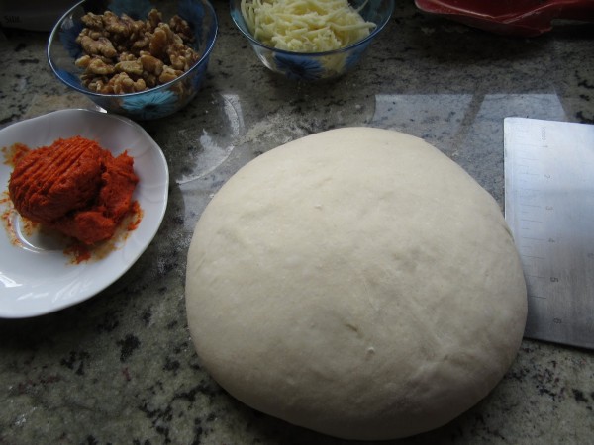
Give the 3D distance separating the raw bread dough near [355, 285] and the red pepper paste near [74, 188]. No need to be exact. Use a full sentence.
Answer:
The red pepper paste near [74, 188] lies at a distance from the raw bread dough near [355, 285] of about 20 centimeters.
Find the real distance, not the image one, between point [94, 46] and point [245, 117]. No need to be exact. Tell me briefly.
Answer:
From point [94, 46] to point [245, 117] it is 13 centimeters.
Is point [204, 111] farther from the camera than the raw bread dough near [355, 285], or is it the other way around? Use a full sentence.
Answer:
Between the raw bread dough near [355, 285] and point [204, 111], the one that lies farther from the camera is point [204, 111].
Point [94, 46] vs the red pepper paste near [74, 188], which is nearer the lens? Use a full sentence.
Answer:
Looking at point [94, 46] and the red pepper paste near [74, 188], the camera sits closer to the red pepper paste near [74, 188].
